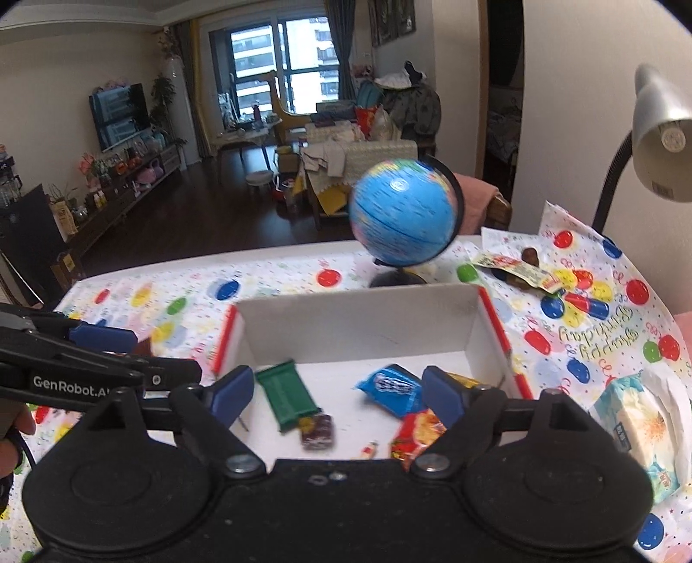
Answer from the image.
**Question:** How far does the blue packet @ <389, 388> lie from the point of view of this shot? Reply in plain English.
**Answer:** Its depth is about 0.324 metres.

**Question:** Is the foil candy @ <318, 431> more distant from the camera than 0.7 metres?
**Answer:** no

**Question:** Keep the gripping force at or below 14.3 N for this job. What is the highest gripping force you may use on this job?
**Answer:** I may use a gripping force of at most 14.3 N.

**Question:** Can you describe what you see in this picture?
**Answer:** A gripper is held over a table with a festive cover, where an open box holds a few small wrapped items, with a globe behind it and a living room in the background.

**Question:** How far does the globe @ <402, 217> lie from the point of view of this shot? Reply in plain English.
**Answer:** 0.353 metres or so.

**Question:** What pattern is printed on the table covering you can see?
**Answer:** Colourful balloons and small dots

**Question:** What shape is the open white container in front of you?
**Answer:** It is rectangular.

